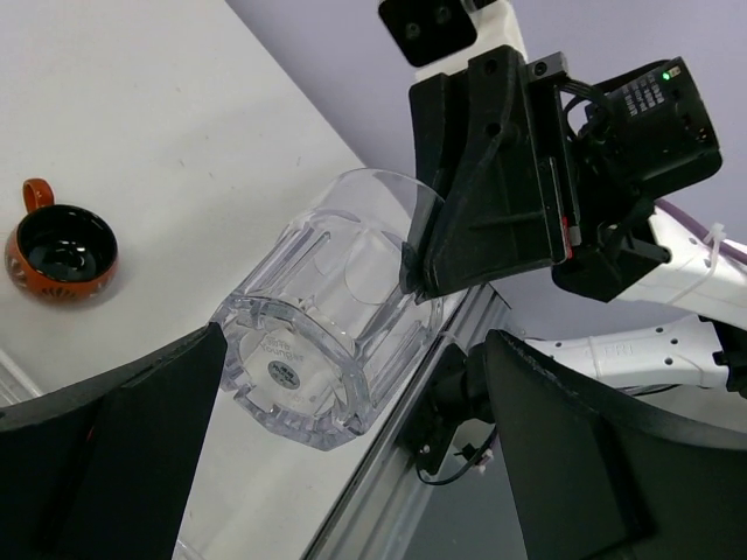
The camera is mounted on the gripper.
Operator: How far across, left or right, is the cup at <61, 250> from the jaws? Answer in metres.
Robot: left: 0.275
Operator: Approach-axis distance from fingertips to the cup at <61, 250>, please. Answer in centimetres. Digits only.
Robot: 19.5
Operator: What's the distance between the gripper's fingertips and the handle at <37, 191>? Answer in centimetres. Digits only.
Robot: 37.0
